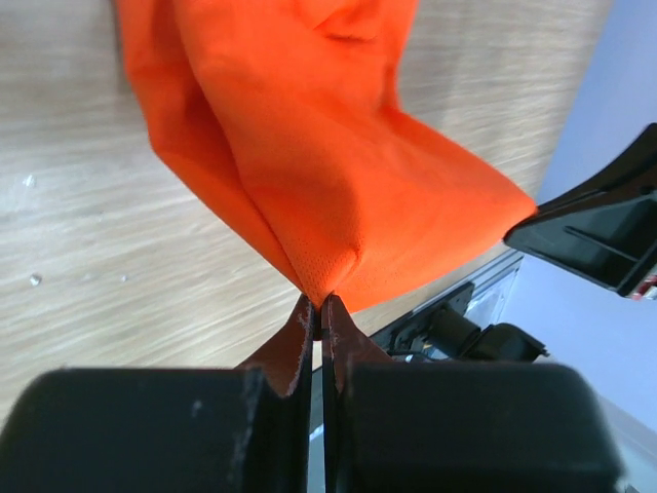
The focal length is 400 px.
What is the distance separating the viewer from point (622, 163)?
0.836ft

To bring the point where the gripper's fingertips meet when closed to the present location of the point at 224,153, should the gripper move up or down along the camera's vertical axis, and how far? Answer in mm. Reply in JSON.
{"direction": "up", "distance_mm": 61}

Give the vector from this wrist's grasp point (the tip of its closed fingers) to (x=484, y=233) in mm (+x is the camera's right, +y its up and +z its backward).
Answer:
(92, 27, -81)

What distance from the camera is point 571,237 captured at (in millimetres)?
248

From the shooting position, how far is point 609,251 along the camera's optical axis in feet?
0.833

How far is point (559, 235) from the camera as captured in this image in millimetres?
247

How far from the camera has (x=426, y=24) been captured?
1.053 ft

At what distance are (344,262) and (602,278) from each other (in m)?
0.199

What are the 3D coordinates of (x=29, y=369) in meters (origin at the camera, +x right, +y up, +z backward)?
(-0.172, -0.069, -0.228)

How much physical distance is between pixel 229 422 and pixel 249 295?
30.0cm

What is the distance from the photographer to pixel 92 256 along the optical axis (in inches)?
8.81

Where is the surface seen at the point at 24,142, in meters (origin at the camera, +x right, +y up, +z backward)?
(-0.138, 0.048, -0.180)

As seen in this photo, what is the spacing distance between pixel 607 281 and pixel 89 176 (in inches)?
12.14

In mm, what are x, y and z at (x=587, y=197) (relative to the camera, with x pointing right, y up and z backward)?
(162, 32, -250)

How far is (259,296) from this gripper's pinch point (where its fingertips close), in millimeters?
191

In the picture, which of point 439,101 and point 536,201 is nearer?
point 439,101

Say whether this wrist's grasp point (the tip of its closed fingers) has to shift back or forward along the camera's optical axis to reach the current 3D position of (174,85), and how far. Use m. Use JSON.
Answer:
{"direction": "forward", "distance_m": 0.043}

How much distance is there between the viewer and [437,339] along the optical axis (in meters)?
0.576

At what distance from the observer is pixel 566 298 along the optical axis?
755mm

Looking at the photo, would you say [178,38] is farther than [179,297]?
No

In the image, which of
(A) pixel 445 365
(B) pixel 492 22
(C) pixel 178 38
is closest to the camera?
(A) pixel 445 365

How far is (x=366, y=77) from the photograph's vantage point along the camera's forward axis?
27.1 cm

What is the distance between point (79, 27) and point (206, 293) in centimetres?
17.6

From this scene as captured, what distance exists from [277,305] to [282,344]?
26.4 centimetres

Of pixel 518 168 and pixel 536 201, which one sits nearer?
pixel 518 168

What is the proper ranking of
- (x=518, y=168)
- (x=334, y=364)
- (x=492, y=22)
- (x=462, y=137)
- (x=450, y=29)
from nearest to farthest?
(x=334, y=364) → (x=450, y=29) → (x=492, y=22) → (x=462, y=137) → (x=518, y=168)

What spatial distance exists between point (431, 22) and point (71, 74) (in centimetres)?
26.7
